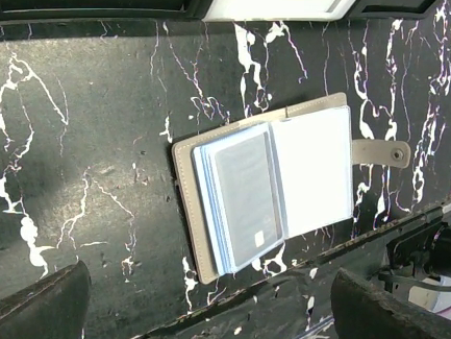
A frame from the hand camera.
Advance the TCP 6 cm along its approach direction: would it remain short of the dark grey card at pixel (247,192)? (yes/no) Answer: Yes
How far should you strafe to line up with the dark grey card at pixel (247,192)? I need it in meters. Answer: For the dark grey card at pixel (247,192): 0.025 m right.
